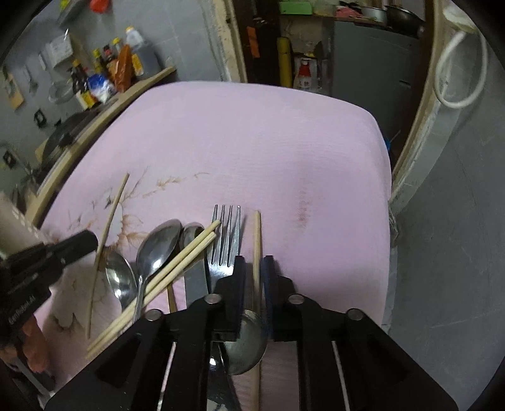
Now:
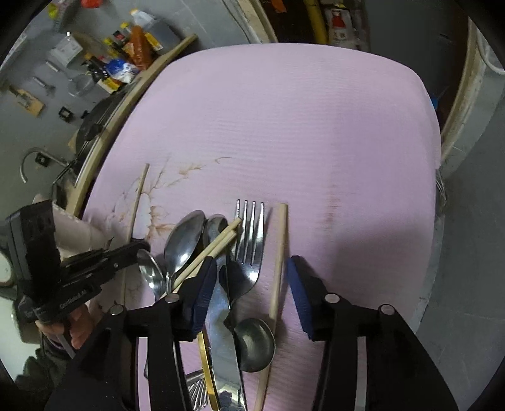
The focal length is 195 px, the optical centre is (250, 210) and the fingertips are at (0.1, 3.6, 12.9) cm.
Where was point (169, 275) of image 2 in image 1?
[142, 280]
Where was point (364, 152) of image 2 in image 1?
[326, 173]
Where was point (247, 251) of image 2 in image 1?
[223, 253]
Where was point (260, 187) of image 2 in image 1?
[235, 199]
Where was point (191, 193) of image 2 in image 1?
[167, 204]
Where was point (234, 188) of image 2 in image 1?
[211, 200]
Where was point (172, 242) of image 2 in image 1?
[146, 248]
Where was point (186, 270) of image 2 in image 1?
[158, 275]
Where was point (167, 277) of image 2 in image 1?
[140, 282]
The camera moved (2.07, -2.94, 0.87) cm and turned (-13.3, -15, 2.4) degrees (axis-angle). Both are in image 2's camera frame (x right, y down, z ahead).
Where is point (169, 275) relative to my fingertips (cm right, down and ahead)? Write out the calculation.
Same point in image 1: (142, 280)
Lens distortion: significant, but it mostly cancels in the depth
Corrected for the turn = (142, 280) rotated by (13.3, 15, -2.4) degrees = (207, 231)
Disparity in y = 231 − 275 = -44 px
Pixels from centre = 231 − 210 = 21 px
Depth = (focal length × move down − pixels from centre × move ahead) / disparity = (195 × (-2.94) − 21 × 0.87) / (-44) = (-573.3 − 18.27) / (-44) = -591.57 / (-44) = 13.4 cm
Right of the camera ≈ -6.2 cm
Down from the camera ≈ 5.0 cm
From the fingertips = (right, down, depth) − fingertips = (-6.2, 5.0, 13.4) − (0.1, 3.6, 12.9) = (-6.3, 1.4, 0.5) cm
If I closed now, would that point be between the fingertips? no
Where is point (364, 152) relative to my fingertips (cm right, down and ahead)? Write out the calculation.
Same point in image 1: (326, 173)
Lens distortion: too large to triangulate
Estimated depth ≈ 11.6 cm
Right of the camera ≈ 8.0 cm
Down from the camera ≈ -4.1 cm
From the fingertips = (right, down, depth) − fingertips = (8.0, -4.1, 11.6) − (0.1, 3.6, 12.9) = (7.9, -7.7, -1.3) cm
If I closed now, would that point be between the fingertips? no
